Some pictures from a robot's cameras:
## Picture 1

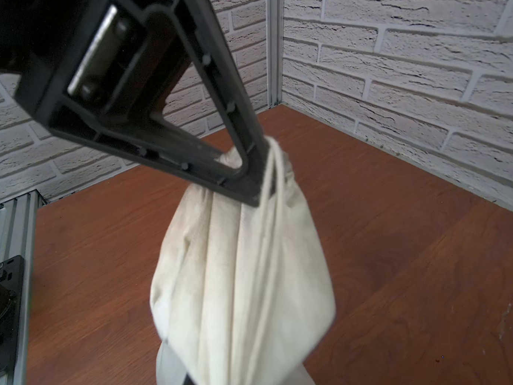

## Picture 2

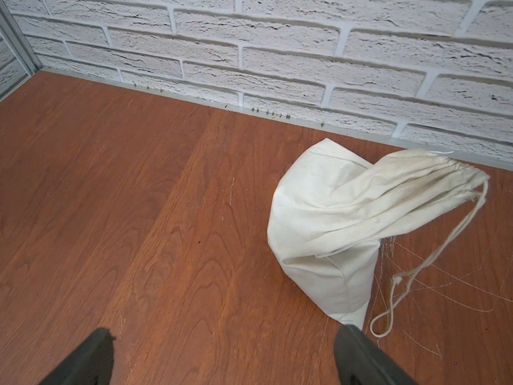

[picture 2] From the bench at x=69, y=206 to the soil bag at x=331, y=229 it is 416 mm.
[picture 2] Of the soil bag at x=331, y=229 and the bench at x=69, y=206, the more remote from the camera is the bench.
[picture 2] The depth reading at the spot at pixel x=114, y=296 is 336 mm.
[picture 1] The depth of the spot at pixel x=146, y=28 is 71 mm.
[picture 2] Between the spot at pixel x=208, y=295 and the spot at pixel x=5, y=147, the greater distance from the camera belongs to the spot at pixel x=5, y=147.
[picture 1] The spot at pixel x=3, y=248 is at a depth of 418 mm.
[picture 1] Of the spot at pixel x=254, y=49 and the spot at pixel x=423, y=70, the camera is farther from the spot at pixel x=254, y=49.
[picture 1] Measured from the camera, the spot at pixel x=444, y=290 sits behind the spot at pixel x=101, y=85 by 284 mm.
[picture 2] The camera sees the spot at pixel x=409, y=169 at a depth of 242 mm.
